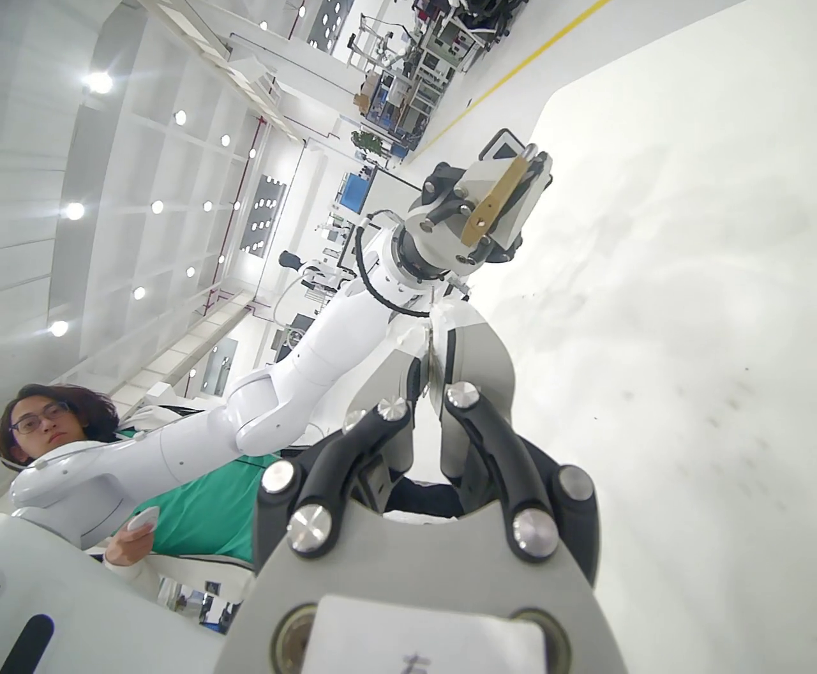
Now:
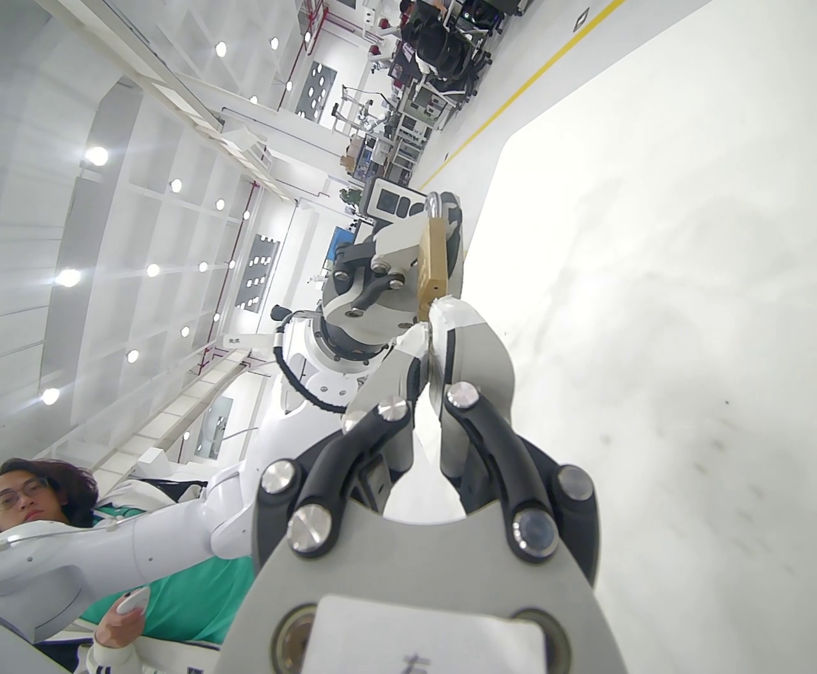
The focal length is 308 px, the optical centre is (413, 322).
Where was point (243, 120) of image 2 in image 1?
[252, 49]
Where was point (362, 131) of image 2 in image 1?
[379, 67]
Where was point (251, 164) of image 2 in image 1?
[259, 97]
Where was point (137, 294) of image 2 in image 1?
[142, 231]
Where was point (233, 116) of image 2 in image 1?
[241, 43]
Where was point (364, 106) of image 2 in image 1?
[383, 38]
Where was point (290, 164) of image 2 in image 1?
[300, 100]
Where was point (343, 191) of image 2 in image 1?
[355, 134]
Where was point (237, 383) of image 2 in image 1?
[241, 325]
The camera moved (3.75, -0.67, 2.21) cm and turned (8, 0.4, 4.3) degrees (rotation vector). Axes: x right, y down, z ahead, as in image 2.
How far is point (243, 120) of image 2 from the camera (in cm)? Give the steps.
Same point in image 1: (252, 49)
Lens distortion: too large to triangulate
Estimated depth ≈ 549.6 cm
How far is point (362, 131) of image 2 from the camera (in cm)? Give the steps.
Same point in image 1: (379, 67)
Lens distortion: too large to triangulate
Estimated depth ≈ 634.5 cm
